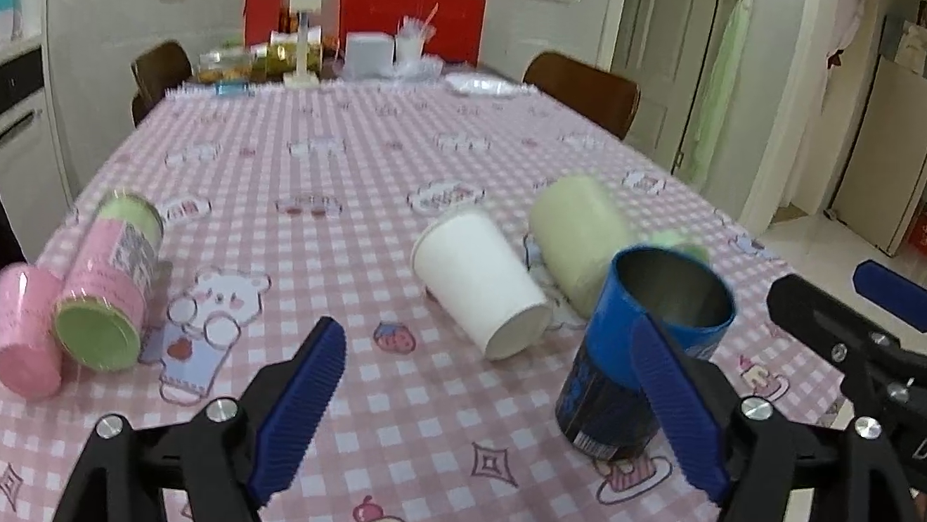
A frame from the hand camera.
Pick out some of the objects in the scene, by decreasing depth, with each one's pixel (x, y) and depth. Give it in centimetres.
- brown chair: [608, 100]; 97.0 cm
- white paper cup: [463, 259]; 27.7 cm

